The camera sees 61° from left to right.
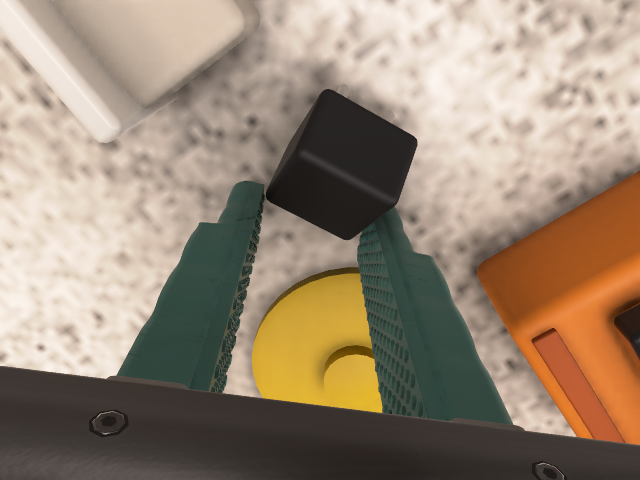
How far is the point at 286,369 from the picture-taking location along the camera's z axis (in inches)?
9.75

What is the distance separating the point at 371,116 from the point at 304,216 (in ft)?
0.141

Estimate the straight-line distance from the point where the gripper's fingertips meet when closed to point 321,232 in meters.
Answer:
0.024

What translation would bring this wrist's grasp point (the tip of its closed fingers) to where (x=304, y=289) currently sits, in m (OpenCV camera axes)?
(-0.004, 0.029, 0.026)

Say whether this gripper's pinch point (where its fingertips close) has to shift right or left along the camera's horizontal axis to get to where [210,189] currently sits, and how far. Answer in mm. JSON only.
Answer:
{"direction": "left", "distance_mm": 42}

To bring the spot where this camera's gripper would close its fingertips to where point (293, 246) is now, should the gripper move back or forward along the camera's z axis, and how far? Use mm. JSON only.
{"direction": "forward", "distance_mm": 25}

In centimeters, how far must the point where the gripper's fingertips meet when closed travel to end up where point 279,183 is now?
3.3

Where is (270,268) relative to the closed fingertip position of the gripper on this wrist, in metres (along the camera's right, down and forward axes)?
(-0.019, 0.020, 0.030)

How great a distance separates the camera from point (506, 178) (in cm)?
22.1

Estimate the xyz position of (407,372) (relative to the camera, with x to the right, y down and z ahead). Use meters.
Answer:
(0.018, 0.028, 0.114)

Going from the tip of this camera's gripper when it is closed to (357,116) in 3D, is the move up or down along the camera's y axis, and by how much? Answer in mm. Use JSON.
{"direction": "up", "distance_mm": 31}

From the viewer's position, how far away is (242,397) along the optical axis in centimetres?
7.8

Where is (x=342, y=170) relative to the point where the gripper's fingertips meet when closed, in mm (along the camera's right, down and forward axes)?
(10, -13, -45)

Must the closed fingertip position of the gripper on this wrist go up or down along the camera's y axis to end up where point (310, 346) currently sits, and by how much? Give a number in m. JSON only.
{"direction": "down", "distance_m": 0.055}

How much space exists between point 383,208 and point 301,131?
35 millimetres

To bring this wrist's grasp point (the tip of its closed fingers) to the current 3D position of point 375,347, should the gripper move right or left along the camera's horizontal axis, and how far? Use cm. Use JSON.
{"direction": "right", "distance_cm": 1.8}

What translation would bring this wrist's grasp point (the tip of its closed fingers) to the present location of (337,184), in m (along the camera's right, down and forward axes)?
(0.008, -0.010, -0.042)

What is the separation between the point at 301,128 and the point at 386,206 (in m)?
0.038

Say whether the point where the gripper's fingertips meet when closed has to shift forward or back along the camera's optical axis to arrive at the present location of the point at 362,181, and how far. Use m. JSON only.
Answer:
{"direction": "back", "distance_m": 0.044}

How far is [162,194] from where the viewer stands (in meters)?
0.225
